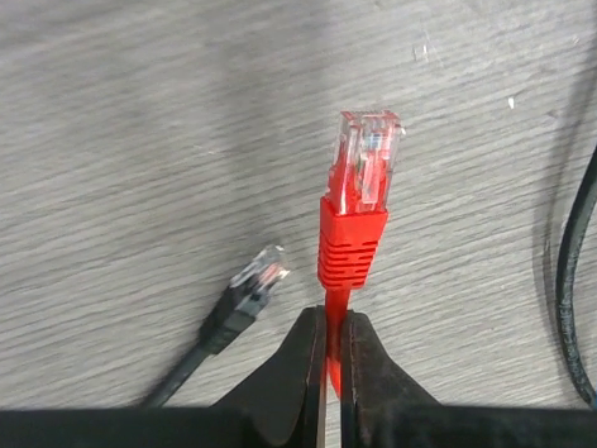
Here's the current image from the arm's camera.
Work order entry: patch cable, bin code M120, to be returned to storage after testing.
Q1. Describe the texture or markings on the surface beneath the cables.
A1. It is grey with fine, streaky lines like wood grain.

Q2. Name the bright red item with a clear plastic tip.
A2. Network cable plug

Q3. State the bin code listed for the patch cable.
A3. M120

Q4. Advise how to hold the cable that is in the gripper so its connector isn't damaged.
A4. Grip gently below the connector

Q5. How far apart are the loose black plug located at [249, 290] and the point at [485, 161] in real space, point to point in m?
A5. 0.086 m

